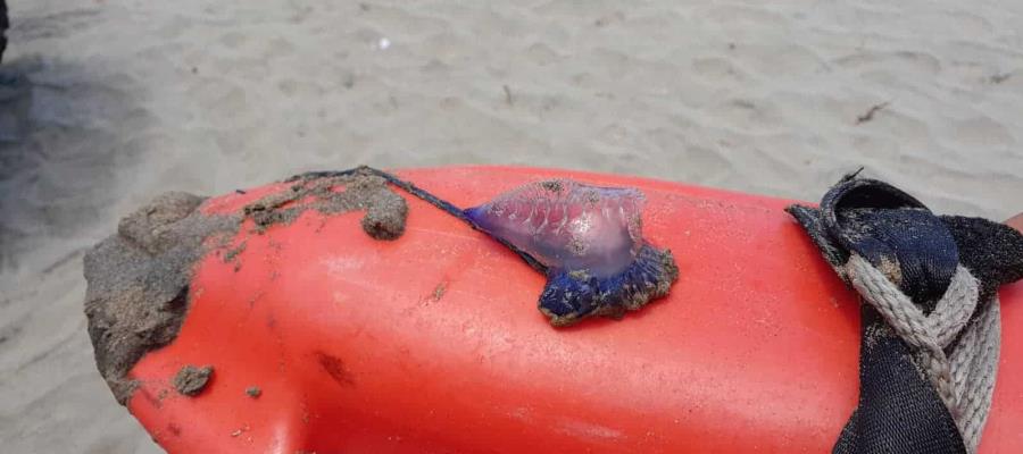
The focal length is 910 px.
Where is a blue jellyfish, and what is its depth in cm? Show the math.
Position in the image: (567, 242)
Opposite edges: (305, 174), (670, 283)
Span in pixels = sqrt((670 - 305)**2 + (283 - 174)**2) = 381 px
Actual span ~ 21.0 cm
Distance = focal length * actual span / span in pixels = 910 * 21.0 / 381 = 50.2 cm
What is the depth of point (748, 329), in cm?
47.1
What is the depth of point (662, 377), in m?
0.462
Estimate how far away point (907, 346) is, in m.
0.451
